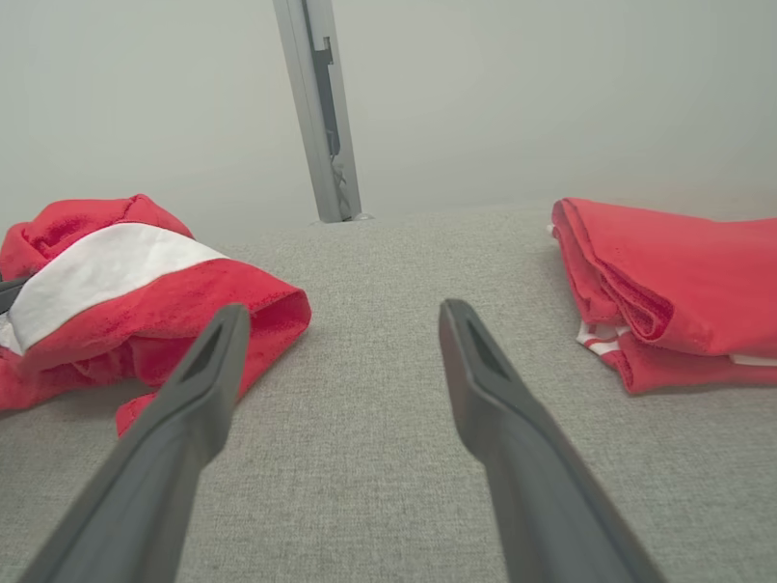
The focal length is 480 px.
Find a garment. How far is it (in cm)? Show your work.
Pixel: (125, 291)
Endpoints: (8, 311), (291, 285)
Apparent size = √((291 - 8)² + (311 - 285)²) = 284 px
True size ≈ 13.4 cm
Distance = focal length · true size / apparent size = 480 · 13.4 / 284 = 22.6 cm
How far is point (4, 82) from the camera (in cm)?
68.1
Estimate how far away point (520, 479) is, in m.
0.066
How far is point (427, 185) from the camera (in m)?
0.718
